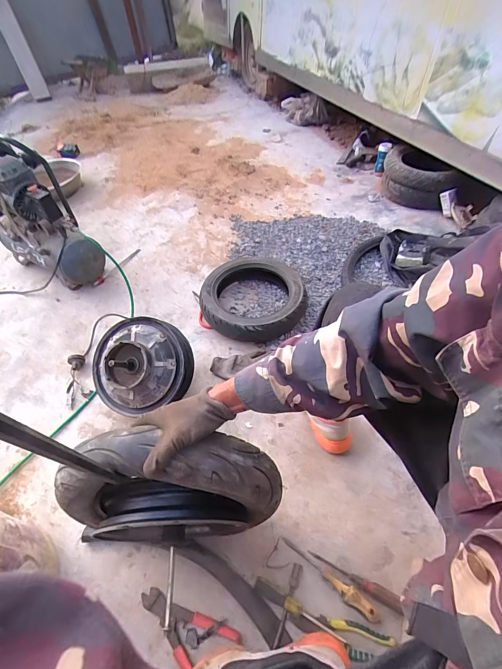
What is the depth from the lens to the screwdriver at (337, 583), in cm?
67.0
